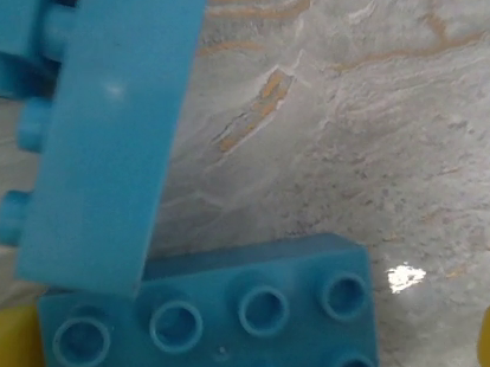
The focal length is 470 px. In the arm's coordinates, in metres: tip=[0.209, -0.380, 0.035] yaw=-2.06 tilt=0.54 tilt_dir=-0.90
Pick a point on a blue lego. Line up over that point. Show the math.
Blue lego: at (245, 335)
Where the gripper would land: (266, 332)
Gap right in the image ≈ -0.005 m
Gap up in the image ≈ 0.002 m
Image right, in the arm's axes = (cos(yaw), sin(yaw)) = (cos(-2.06), sin(-2.06)) = (-0.470, -0.883)
Image up, in the arm's axes = (-sin(yaw), cos(yaw)) = (0.883, -0.470)
Move = gap right × image right + gap up × image up = -0.005 × (-0.470, -0.883) + 0.002 × (0.883, -0.470) = (0.004, 0.003) m
Target = tip + move = (0.209, -0.380) + (0.004, 0.003) = (0.213, -0.377) m
Distance to move = √(0.004² + 0.003²) = 0.005 m
Lined up before moving (within 0.02 m)? 0.005 < 0.02, so yes
